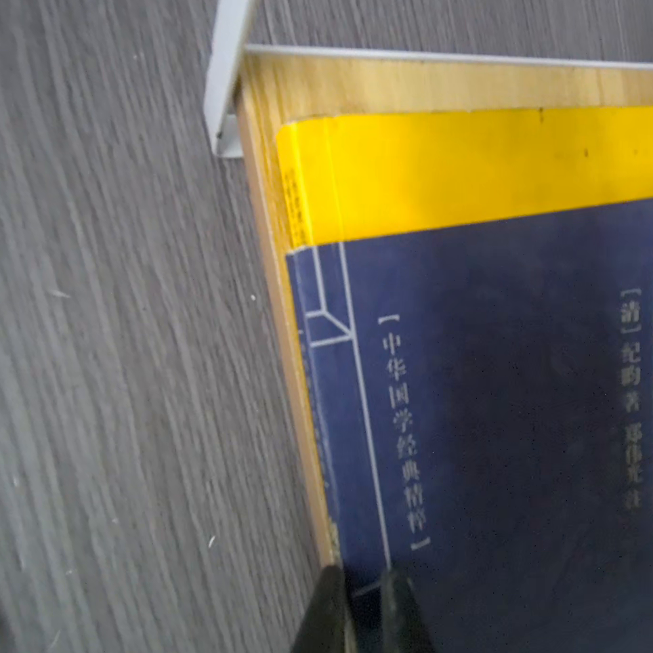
1. Would a small rightward shift of the gripper, as seen by the wrist camera, take it away from or toward the shelved navy book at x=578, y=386?
Toward
2. Hit the shelved navy book sideways toward the nearest side edge of the frame. Which way is that, left or right?
Right
